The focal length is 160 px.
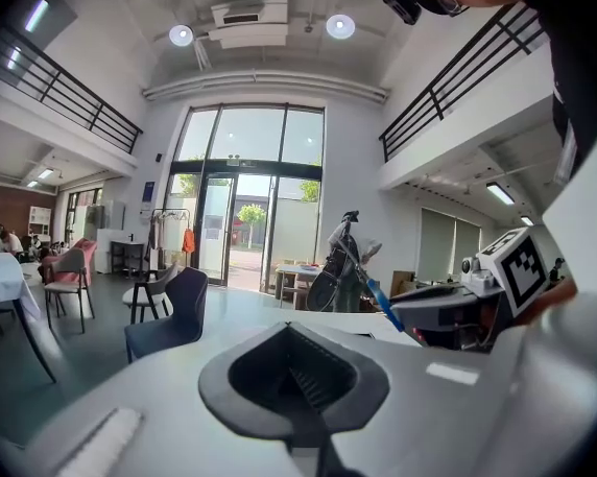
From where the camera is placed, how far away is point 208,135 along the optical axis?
10.281ft

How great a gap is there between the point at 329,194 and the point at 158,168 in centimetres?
378.9

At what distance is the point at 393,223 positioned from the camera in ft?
10.492

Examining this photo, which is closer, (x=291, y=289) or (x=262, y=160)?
(x=291, y=289)

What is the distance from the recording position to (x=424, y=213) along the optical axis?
10.756 ft

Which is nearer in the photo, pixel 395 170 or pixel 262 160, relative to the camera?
pixel 395 170

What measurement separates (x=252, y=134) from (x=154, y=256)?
3547mm

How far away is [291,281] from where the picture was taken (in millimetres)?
2752

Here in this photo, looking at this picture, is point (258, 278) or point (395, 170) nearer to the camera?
point (395, 170)

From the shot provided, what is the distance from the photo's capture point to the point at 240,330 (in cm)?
44.6

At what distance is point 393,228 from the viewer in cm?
319.6

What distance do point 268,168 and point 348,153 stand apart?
1739mm

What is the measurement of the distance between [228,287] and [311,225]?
7.205ft

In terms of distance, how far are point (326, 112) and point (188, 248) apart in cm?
424.4

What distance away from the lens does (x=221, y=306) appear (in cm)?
215.1

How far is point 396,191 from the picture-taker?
3221mm

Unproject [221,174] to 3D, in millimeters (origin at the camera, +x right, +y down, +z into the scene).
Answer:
(-1649, -1410, 3103)

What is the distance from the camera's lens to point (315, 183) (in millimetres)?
3380

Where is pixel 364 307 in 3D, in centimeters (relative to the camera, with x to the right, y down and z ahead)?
(126.9, 129.0, 272.9)

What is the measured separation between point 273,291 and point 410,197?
12.310 ft

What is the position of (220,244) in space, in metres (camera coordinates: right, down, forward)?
(-1.611, 0.120, 3.050)
